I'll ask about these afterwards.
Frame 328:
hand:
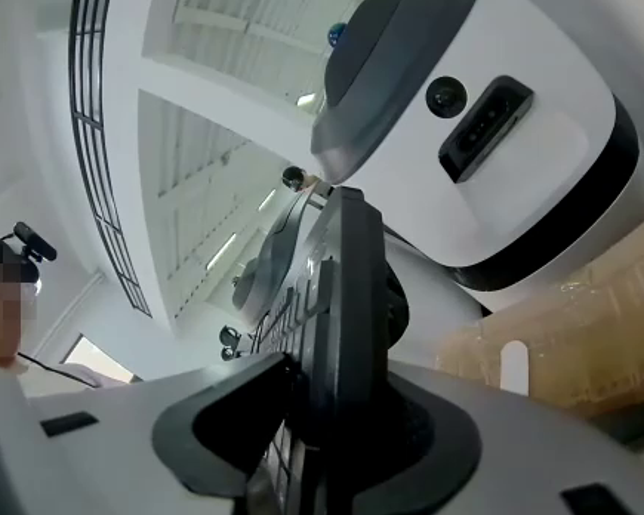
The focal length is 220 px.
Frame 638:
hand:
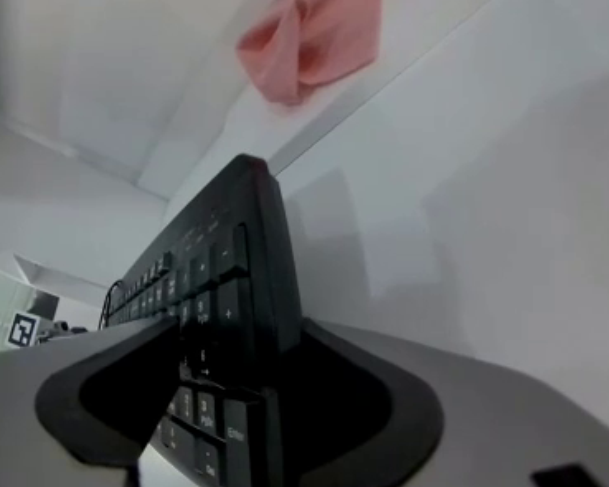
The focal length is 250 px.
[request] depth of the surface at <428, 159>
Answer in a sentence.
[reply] Its depth is about 10.0cm.
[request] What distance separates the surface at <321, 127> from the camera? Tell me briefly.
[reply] 14.7cm or so.
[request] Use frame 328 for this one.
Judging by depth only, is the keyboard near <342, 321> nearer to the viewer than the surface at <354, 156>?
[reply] Yep.
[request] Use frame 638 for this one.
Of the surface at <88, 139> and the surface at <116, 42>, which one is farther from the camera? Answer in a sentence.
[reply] My answer is the surface at <88, 139>.
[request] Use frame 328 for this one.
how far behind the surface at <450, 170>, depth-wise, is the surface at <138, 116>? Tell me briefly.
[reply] About 86.0cm.
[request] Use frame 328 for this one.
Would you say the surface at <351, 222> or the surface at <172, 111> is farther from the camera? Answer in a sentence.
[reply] The surface at <172, 111>, it's more distant.
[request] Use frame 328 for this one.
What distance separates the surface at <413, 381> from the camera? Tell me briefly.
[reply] Estimated at 8.0cm.
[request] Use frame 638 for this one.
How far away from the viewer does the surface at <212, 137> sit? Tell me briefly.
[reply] 34.6cm from the camera.
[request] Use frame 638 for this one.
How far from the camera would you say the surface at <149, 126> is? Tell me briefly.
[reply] Roughly 32.3cm.
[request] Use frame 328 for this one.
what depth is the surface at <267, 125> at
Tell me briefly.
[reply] Approximately 101.8cm.
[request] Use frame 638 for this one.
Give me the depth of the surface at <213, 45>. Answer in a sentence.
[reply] It's roughly 23.1cm from the lens.
